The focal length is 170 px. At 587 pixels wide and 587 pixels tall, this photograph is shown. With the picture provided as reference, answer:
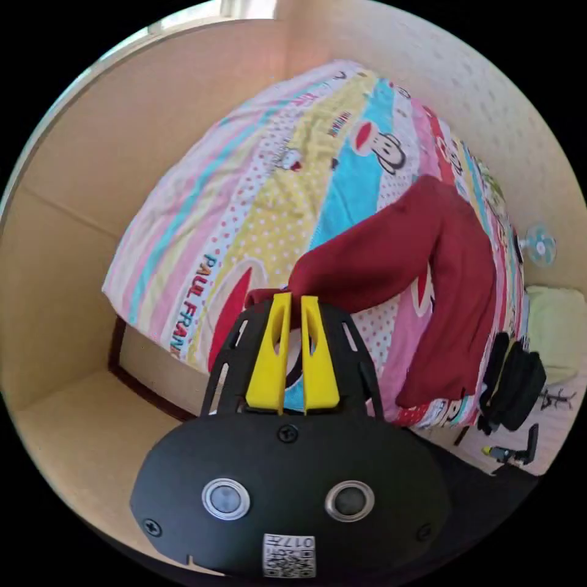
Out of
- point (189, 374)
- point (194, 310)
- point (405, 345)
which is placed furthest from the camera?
point (189, 374)

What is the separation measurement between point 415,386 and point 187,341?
452mm

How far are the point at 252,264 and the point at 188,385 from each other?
2.983ft

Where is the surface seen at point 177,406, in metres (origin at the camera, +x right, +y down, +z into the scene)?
(-0.692, 0.624, 0.749)

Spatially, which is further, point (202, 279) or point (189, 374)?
point (189, 374)

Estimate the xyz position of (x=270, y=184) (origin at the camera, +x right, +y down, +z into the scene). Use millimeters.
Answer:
(-43, -194, 254)

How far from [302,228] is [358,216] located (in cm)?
11.3

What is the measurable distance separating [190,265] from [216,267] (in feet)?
0.139

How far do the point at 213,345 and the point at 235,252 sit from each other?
0.474 feet

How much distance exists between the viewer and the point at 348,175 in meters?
0.290

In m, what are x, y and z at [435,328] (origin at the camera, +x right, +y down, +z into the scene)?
(0.308, 0.063, 0.305)

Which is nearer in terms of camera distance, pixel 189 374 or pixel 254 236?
pixel 254 236

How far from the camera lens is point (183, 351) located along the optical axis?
0.228 metres

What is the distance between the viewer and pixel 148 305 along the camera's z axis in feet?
0.698

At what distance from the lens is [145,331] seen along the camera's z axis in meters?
0.211

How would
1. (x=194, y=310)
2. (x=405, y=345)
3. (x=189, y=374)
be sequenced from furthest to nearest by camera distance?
(x=189, y=374) → (x=405, y=345) → (x=194, y=310)

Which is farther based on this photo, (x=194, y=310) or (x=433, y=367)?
(x=433, y=367)

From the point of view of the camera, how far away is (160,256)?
0.220m

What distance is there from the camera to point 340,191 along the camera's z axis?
0.283m

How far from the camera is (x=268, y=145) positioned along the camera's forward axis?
0.245 meters

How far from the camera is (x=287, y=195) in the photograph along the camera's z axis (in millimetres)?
260

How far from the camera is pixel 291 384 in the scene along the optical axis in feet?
0.838

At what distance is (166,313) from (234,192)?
0.222 meters
